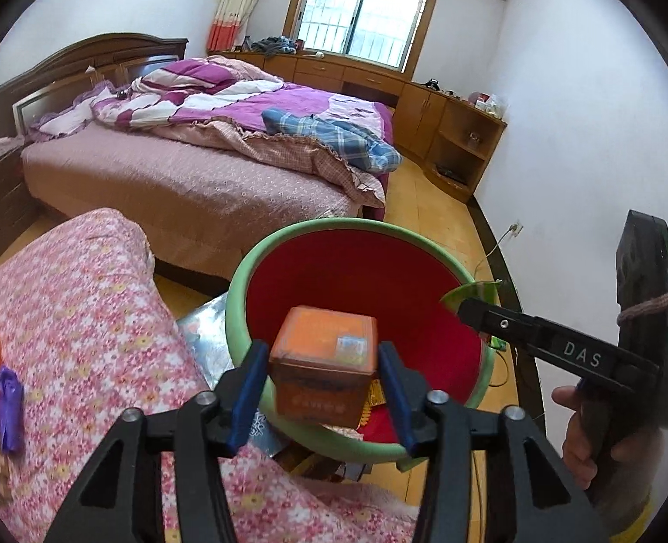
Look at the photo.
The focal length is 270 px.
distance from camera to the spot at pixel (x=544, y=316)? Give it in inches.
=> roughly 34.8 inches
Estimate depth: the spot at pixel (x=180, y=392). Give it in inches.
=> roughly 5.7 inches
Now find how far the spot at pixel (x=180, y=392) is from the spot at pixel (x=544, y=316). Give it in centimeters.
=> roughly 126.0 centimeters
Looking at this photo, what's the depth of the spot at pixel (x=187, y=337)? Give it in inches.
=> roughly 15.2 inches
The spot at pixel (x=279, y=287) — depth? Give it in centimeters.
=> roughly 27.3 centimeters
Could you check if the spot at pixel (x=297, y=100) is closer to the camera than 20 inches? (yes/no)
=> no
